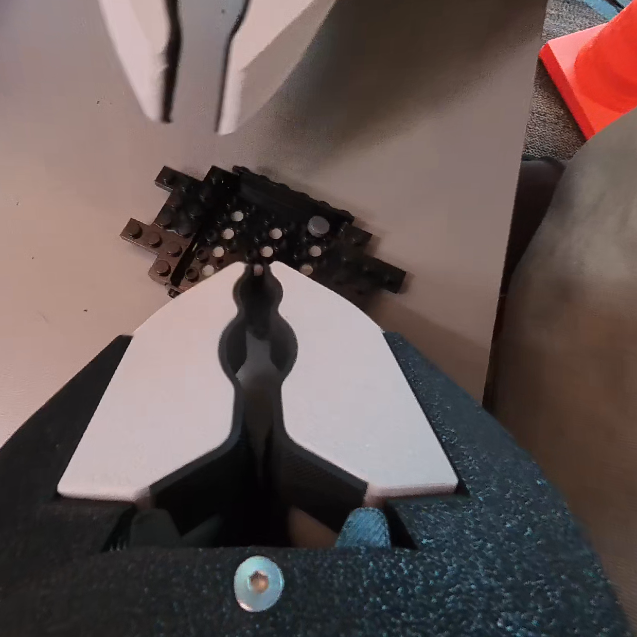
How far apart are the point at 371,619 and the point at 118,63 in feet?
0.66

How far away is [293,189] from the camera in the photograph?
0.16 metres

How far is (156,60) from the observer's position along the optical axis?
0.311 feet

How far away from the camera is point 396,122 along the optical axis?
0.567 ft

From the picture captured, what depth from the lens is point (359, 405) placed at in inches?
3.17

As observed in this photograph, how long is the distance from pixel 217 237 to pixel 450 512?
0.11m

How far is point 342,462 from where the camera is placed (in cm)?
7.0

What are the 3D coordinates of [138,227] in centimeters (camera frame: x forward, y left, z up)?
(13.8, 6.5, 3.3)

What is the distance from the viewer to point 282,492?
0.260 feet

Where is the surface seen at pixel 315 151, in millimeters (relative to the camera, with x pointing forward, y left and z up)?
(164, 3, 67)

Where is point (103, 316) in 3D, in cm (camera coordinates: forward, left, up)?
(13.6, 7.7, 0.1)

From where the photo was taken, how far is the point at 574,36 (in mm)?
1075

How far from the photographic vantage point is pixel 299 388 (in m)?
0.08

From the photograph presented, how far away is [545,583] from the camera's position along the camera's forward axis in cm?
6.0
